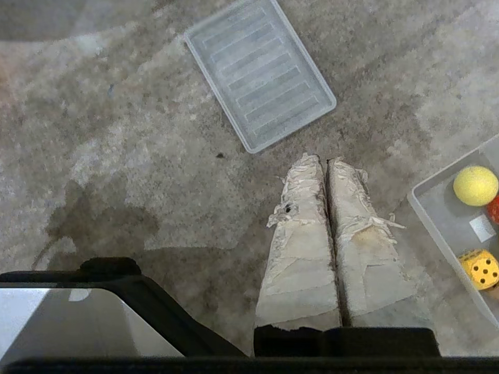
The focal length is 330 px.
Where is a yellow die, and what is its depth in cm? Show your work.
Pixel: (479, 263)
Endpoints: (468, 275), (495, 258)
Size in pixels = sqrt((495 - 468)^2 + (275 - 258)^2) = 32 px
True size: about 5.0 cm
Distance = focal length * true size / size in pixels = 330 * 5.0 / 32 = 51.6 cm
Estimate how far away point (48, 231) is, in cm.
59.9
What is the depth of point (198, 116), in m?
0.60
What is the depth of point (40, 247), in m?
0.60
